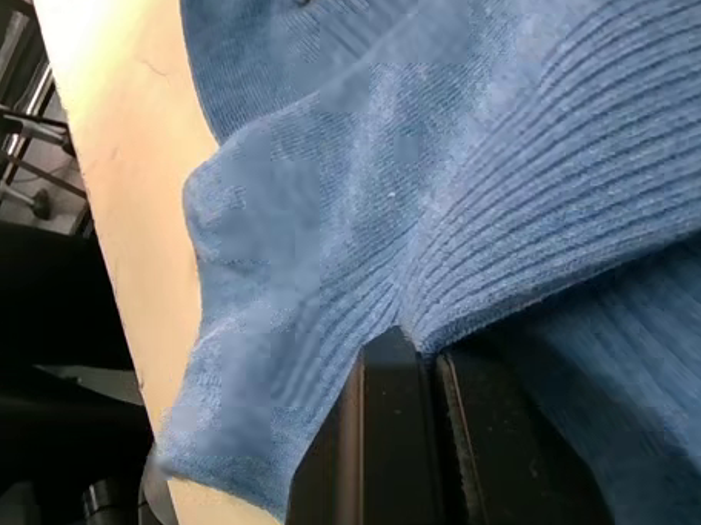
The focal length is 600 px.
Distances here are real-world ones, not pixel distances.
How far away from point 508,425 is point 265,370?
71 millimetres

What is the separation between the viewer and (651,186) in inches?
2.63

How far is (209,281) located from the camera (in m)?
0.153

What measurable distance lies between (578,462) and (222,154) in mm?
119

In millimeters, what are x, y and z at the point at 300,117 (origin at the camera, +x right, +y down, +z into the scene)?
(-12, -34, 141)

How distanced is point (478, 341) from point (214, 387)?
0.076 m

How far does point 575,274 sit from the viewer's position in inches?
2.83

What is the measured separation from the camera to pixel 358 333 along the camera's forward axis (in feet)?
0.370

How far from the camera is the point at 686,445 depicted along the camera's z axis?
71mm

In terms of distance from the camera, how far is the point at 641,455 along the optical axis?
2.87 inches

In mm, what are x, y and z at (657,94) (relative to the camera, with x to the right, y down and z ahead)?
(35, -19, 68)

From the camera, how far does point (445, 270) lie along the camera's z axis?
82 millimetres

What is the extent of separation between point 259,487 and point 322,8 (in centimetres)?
11.1

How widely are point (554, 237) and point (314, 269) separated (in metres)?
0.064

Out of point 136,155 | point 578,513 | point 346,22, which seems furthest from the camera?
point 136,155

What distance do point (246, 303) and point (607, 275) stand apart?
0.087 metres

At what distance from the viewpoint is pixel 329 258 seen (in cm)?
12.4

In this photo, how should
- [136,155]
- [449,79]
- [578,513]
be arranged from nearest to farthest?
[578,513]
[449,79]
[136,155]

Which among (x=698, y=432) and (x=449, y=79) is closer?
(x=698, y=432)

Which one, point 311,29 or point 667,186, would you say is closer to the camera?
point 667,186

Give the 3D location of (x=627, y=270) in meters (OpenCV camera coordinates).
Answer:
(0.035, 0.001, 0.075)

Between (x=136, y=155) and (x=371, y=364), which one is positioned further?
(x=136, y=155)

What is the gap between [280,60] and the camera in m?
0.155
